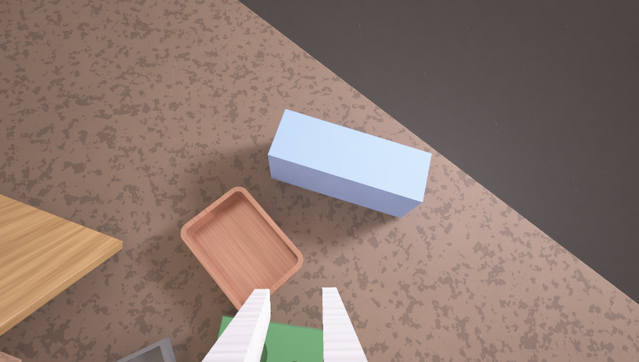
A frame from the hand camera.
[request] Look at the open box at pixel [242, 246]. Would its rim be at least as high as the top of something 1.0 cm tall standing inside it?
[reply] Yes
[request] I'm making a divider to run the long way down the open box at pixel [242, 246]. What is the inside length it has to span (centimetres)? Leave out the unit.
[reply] 7.2
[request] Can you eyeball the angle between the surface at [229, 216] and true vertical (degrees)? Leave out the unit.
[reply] 90
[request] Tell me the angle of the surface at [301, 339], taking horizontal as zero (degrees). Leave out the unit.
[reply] 0
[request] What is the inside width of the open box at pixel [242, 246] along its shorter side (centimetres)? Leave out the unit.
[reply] 5.0
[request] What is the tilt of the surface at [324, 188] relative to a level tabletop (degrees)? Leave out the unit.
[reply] 90
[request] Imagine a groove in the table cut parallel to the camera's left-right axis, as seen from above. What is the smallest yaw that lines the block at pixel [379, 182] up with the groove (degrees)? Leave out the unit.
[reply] 16
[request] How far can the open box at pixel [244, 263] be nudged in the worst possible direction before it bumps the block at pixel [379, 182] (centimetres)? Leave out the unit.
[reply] 2.5
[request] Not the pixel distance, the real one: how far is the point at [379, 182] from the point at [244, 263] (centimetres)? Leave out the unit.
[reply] 12.0
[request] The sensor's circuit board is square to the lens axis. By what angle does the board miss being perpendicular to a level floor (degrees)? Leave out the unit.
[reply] 70
